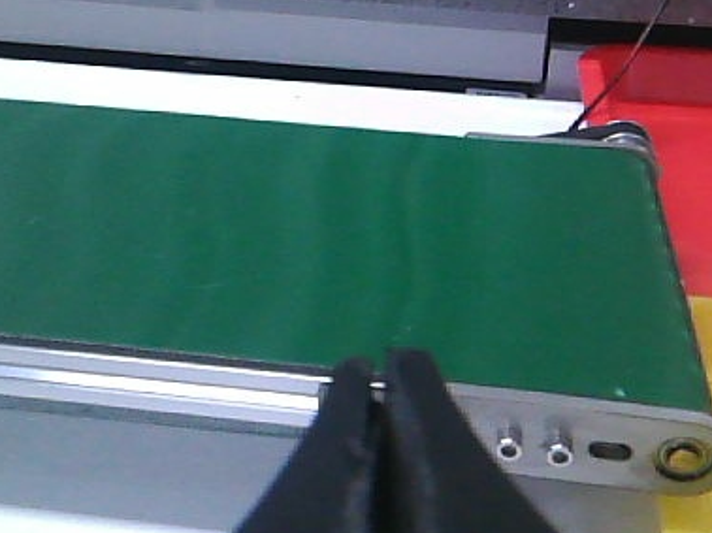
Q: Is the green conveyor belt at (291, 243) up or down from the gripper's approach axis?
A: down
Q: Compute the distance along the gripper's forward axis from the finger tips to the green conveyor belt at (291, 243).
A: around 19.2 cm
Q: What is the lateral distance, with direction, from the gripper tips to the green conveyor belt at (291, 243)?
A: 3.3 cm to the left
